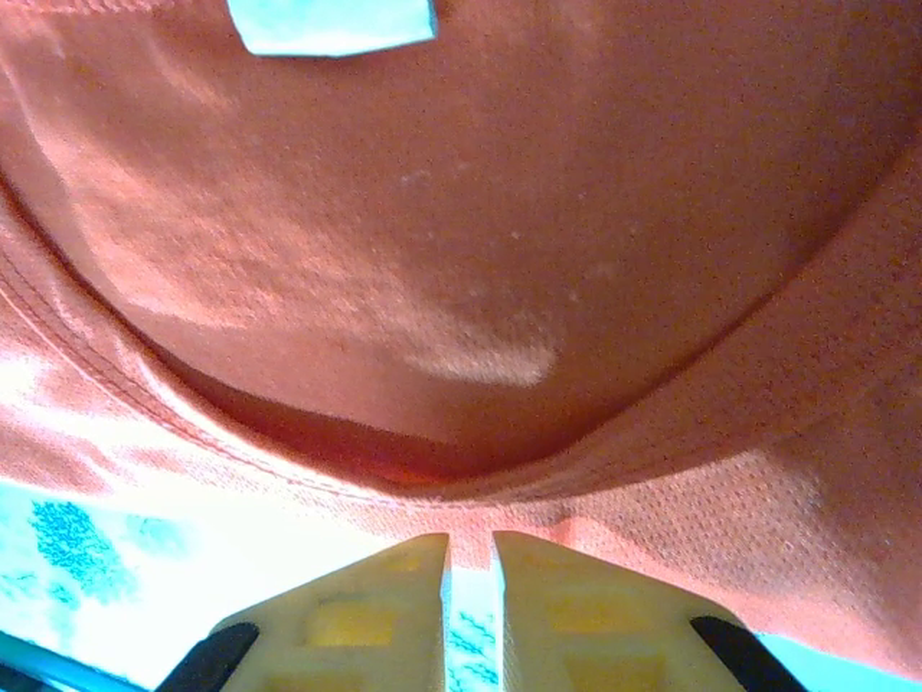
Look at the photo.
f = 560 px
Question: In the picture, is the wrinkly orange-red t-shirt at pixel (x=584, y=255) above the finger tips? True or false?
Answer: True.

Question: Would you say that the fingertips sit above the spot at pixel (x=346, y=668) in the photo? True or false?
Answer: True.

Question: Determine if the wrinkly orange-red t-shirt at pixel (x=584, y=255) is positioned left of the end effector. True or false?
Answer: false

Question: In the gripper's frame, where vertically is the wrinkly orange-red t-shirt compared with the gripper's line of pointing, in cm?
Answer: The wrinkly orange-red t-shirt is 4.7 cm up.

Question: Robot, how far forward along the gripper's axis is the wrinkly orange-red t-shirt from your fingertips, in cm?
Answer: Around 1.6 cm forward.

